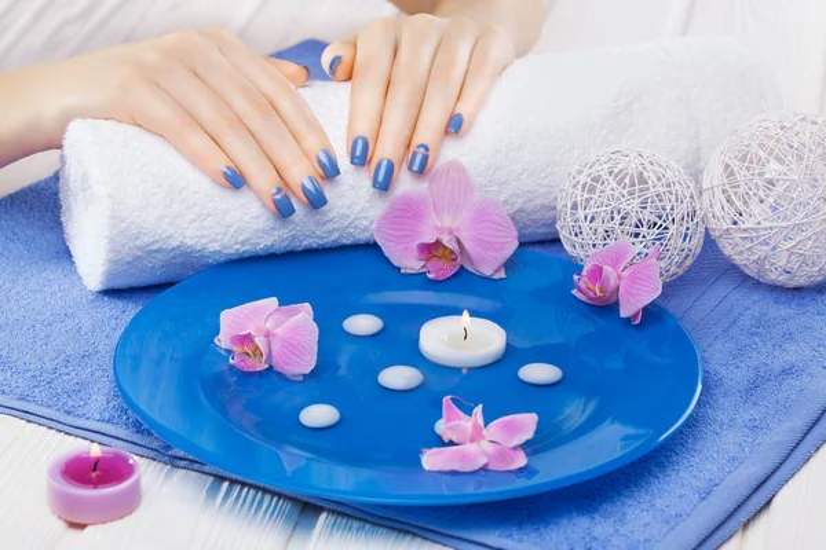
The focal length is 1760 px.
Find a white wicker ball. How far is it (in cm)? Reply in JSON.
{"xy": [632, 208], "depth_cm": 95.4}
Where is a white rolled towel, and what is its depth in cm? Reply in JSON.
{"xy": [501, 160], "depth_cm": 102.7}
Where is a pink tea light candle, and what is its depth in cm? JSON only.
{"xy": [94, 486], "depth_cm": 82.2}
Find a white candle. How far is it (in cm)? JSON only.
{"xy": [461, 341], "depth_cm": 92.2}
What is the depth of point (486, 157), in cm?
102.4
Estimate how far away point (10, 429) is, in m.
0.883
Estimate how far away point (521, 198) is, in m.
1.042
